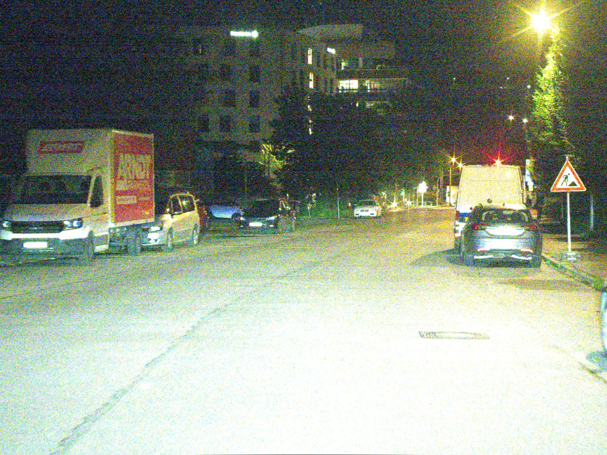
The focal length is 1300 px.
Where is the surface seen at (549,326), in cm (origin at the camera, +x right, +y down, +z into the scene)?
(309, 124, 1638)

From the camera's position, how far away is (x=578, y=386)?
36.6 feet

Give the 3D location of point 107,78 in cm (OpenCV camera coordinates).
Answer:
(-580, -438, 3849)

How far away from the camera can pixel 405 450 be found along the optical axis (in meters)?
8.20

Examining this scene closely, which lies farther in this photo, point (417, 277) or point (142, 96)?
point (142, 96)

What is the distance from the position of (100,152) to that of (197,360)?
62.1 ft

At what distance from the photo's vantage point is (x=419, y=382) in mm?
11330

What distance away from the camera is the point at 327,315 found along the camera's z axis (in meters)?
17.3

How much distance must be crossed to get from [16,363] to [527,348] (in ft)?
17.7

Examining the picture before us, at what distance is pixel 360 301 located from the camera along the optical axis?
64.5 feet

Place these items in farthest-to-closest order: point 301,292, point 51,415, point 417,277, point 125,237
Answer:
point 125,237 > point 417,277 > point 301,292 > point 51,415

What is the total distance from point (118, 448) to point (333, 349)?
5.61 m

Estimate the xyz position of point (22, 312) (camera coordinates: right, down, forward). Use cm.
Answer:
(-379, 114, 1754)

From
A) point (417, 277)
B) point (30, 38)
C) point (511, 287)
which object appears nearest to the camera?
point (511, 287)

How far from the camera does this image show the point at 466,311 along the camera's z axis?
59.2 ft

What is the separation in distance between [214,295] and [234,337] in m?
5.99

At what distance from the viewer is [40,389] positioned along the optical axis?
10751 mm

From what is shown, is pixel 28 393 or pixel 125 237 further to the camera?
pixel 125 237

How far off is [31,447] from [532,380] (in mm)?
5015

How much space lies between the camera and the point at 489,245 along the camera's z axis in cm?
2996

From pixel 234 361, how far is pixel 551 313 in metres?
6.88

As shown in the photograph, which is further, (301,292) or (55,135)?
(55,135)

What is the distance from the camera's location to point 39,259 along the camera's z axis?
104ft
